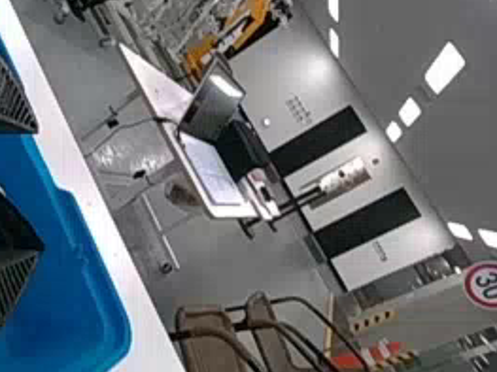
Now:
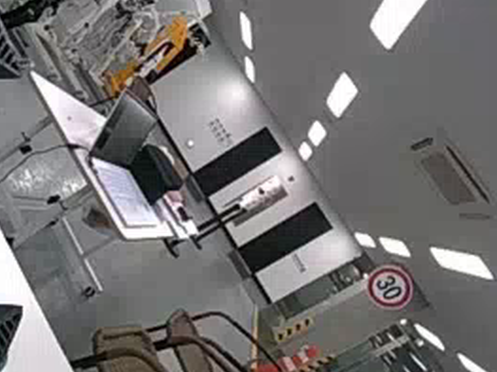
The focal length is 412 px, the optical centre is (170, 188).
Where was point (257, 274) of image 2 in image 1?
[333, 261]
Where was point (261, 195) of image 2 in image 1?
[341, 178]
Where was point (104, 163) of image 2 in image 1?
[191, 138]
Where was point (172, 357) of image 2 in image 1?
[251, 341]
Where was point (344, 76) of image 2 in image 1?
[450, 46]
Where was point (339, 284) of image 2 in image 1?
[425, 277]
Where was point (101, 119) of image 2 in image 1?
[184, 94]
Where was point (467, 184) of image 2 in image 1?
out of view
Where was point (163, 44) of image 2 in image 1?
[243, 18]
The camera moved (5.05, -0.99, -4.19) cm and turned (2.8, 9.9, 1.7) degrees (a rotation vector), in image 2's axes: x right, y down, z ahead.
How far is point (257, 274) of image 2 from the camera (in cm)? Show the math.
Match in image 1: (333, 261)
Lens distortion: small
Corrected for the turn = (333, 261) rotated by (-2.8, -9.9, -1.7) degrees = (259, 274)
Parallax in x = 259 − 257 = 2 px, too small to triangulate
Estimated depth ≈ 904.0 cm
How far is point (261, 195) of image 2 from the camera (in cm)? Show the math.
Match in image 1: (341, 178)
Lens distortion: small
Corrected for the turn = (341, 178) rotated by (-2.8, -9.9, -1.7) degrees = (262, 194)
Parallax in x = 262 − 261 = 1 px, too small to triangulate
Estimated depth ≈ 868.7 cm
